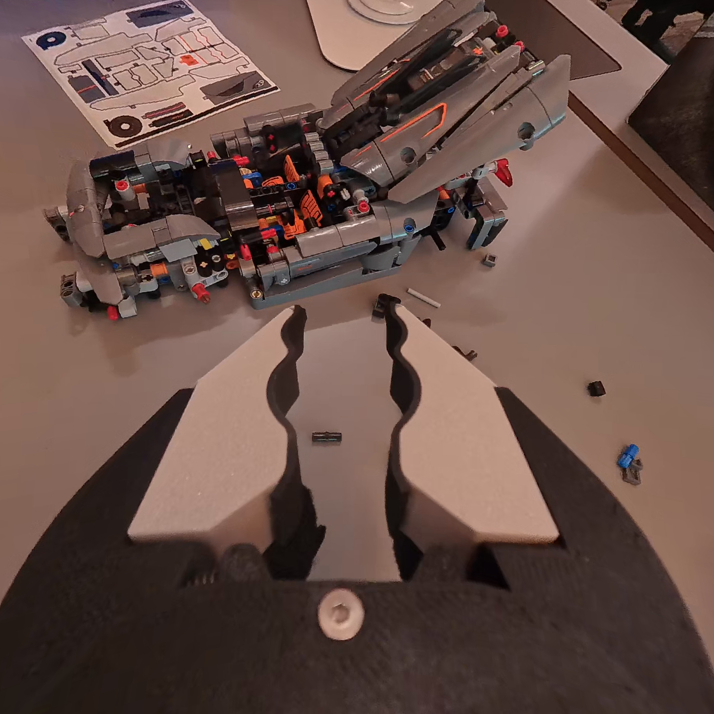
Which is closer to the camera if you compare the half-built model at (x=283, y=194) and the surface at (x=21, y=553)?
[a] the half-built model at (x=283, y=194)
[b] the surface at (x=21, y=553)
b
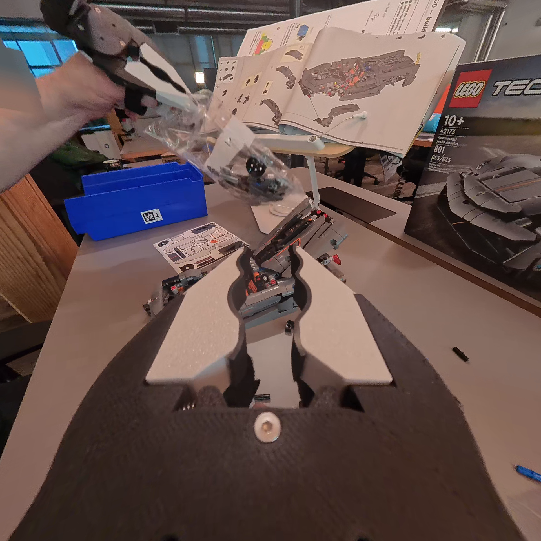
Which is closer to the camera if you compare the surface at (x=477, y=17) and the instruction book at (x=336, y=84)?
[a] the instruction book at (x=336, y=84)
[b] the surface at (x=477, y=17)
a
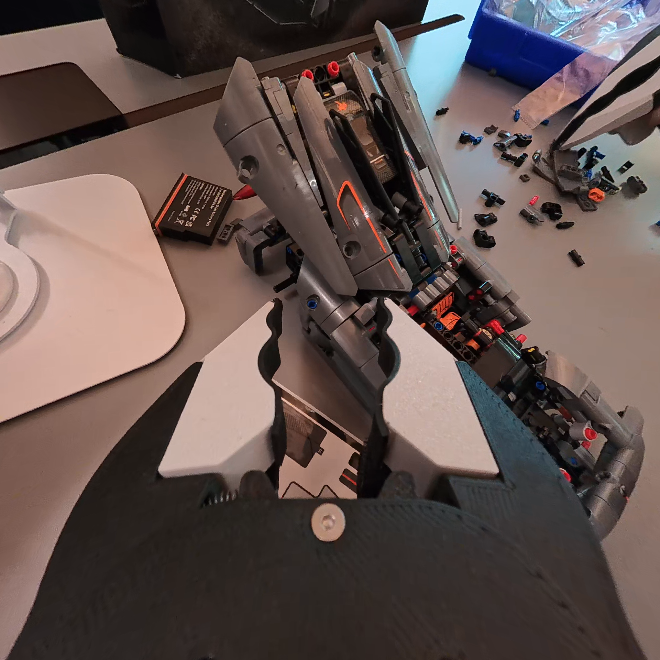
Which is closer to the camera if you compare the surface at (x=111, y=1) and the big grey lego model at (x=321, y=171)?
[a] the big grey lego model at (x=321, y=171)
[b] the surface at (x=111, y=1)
a
